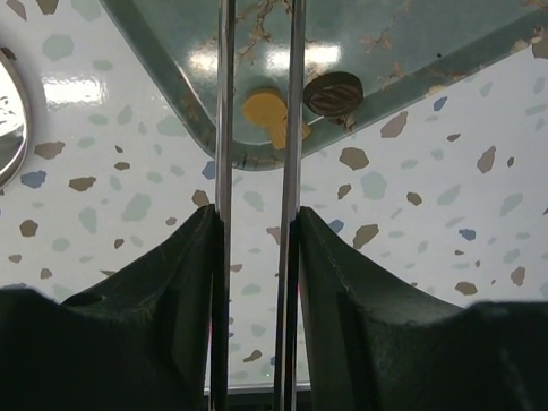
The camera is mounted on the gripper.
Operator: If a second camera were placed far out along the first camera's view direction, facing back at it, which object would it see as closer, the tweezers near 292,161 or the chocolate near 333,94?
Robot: the chocolate
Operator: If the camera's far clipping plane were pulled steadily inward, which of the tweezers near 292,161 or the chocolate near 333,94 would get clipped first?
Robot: the chocolate
